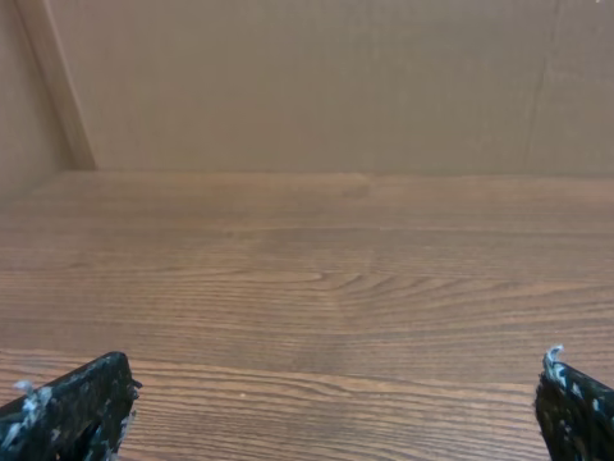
(1) Is the spot at pixel (x=598, y=274) out past 60 cm from the camera?
Solution: No
(2) Which of the spot at pixel (x=241, y=424) and the spot at pixel (x=394, y=119) is at the front, depth-wise?
Solution: The spot at pixel (x=241, y=424)
(3) Distance of the spot at pixel (x=416, y=24) from the lens (cm)?
Solution: 51.0 cm
(4) I want to know how far the spot at pixel (x=289, y=23) is from the camera. I need it in cm.
Solution: 54.1 cm
(5) Estimate depth: the spot at pixel (x=603, y=39). I need it in cm.
Solution: 47.4 cm
(6) Report the depth value at the spot at pixel (x=381, y=377). I need it in cm.
Solution: 29.5 cm
(7) How far would I have to move to get from the spot at pixel (x=289, y=23) to the spot at pixel (x=381, y=377) in a straight line (cm)?
Solution: 45.3 cm
